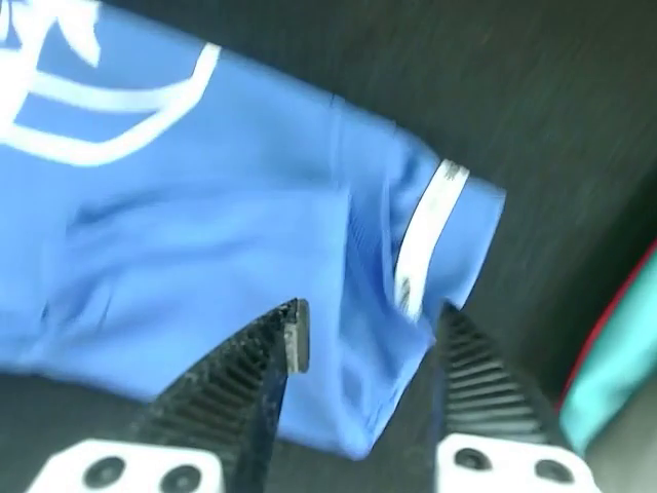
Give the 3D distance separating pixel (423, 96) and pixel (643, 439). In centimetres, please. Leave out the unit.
16
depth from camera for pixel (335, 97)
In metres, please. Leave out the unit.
0.19
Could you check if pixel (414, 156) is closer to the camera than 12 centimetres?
No
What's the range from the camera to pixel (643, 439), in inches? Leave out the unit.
7
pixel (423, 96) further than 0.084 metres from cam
Yes
